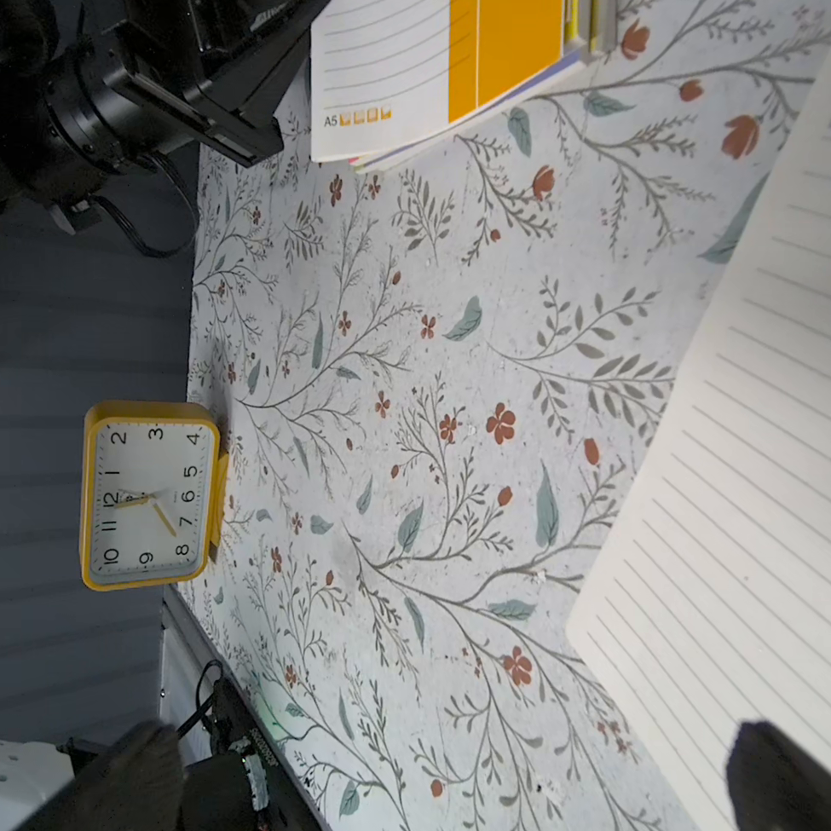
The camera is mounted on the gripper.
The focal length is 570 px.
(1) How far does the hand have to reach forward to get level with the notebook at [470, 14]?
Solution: 0.209 meters
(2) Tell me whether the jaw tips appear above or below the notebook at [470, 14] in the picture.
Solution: below
